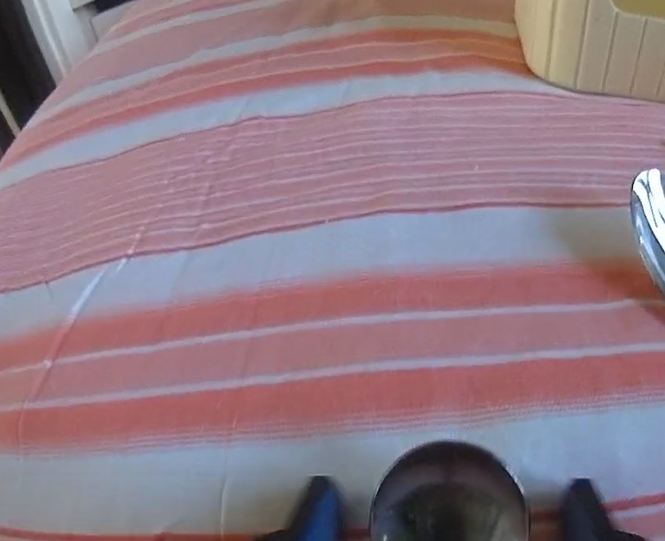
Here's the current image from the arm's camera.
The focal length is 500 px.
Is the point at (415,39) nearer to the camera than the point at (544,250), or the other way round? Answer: the point at (544,250)
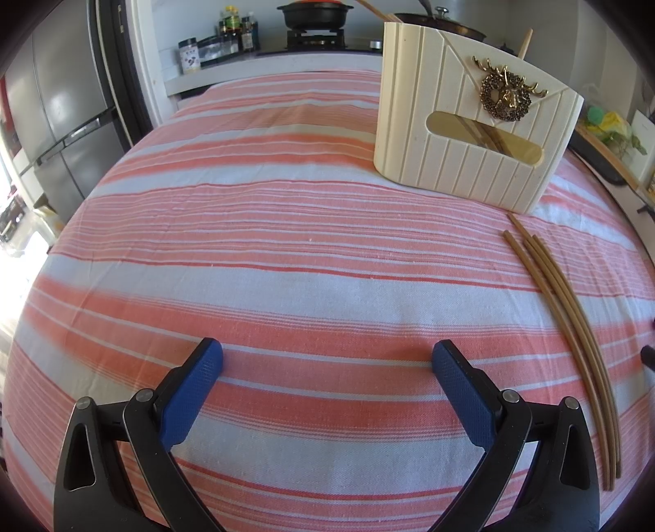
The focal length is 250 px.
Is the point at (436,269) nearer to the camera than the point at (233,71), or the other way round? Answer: the point at (436,269)
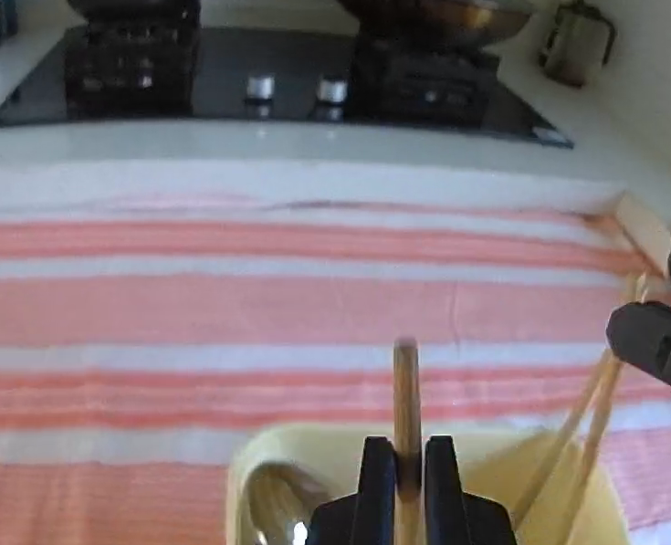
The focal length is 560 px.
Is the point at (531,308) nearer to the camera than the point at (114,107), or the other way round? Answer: the point at (531,308)
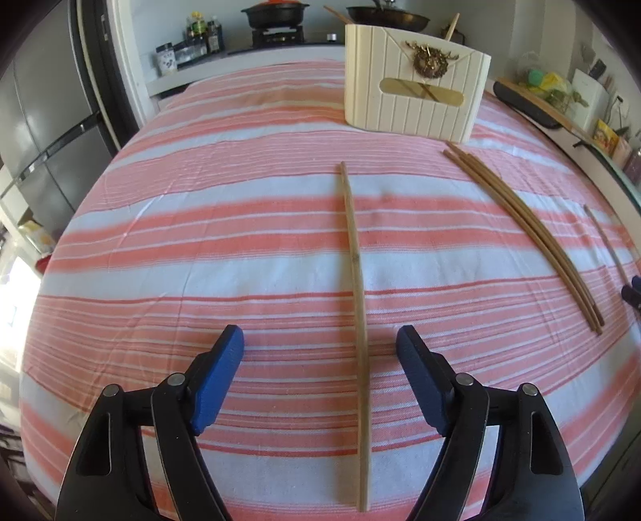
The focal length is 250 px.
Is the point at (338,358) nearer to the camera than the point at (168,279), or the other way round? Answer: the point at (338,358)
